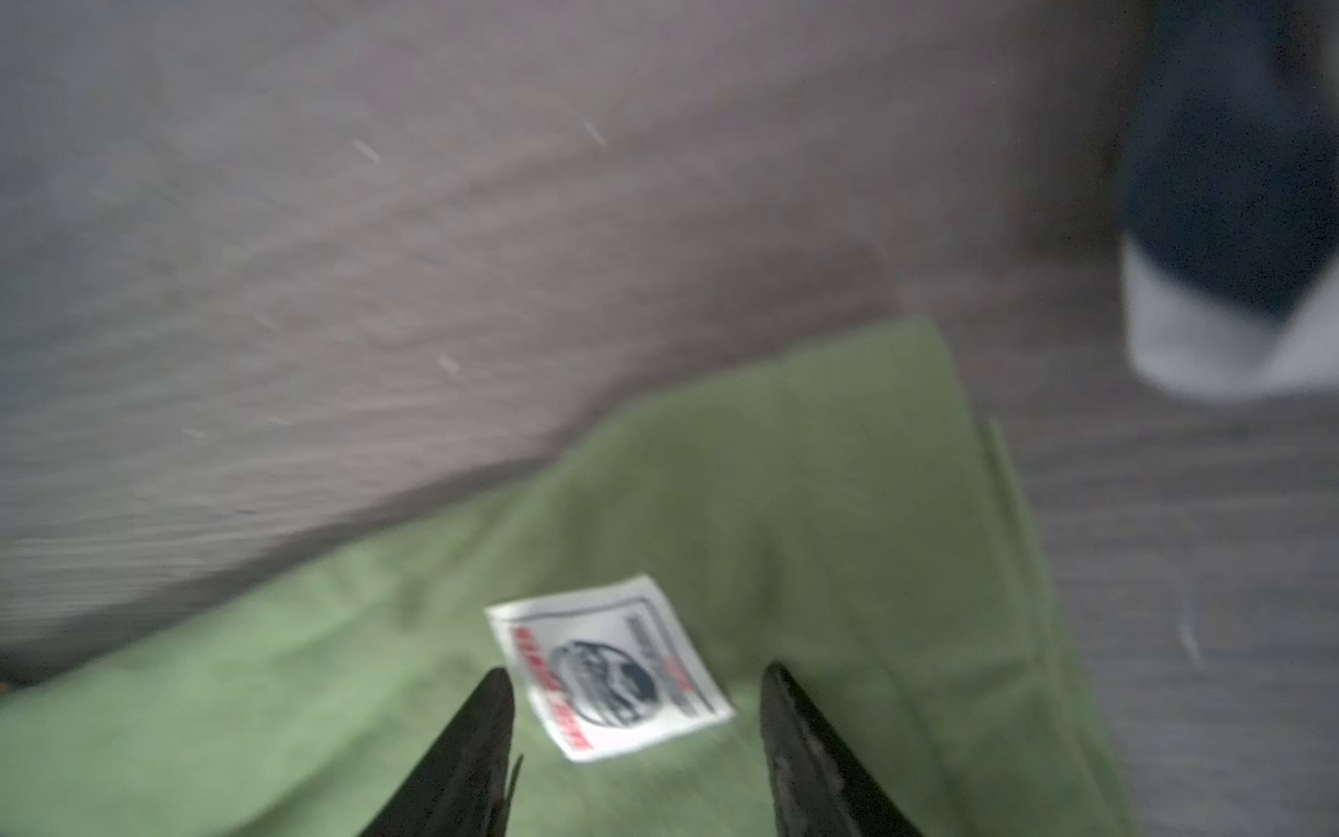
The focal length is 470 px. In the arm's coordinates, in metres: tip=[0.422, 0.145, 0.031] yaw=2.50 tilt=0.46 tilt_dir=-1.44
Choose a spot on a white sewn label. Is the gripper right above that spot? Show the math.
White sewn label: pixel (609, 667)
Where the gripper would land: (650, 670)
Offset right in the picture ~ -0.009 m
Offset up in the picture ~ -0.001 m
Picture right, in the arm's axes = (cos(yaw), sin(yaw)) = (cos(2.50), sin(2.50)) = (-0.801, 0.598)
Picture up, in the arm's axes = (-sin(yaw), cos(yaw)) = (-0.598, -0.801)
Move = offset right * picture right + offset up * picture up = -0.009 * (-0.801, 0.598) + (-0.001) * (-0.598, -0.801) = (0.008, -0.005) m
Goal = tip + move = (0.422, 0.145) + (0.008, -0.005) = (0.430, 0.140) m
Length of the move = sqrt(0.008**2 + (-0.005)**2) = 0.009 m
Lined up (within 0.02 m)? 0.009 < 0.02, so yes
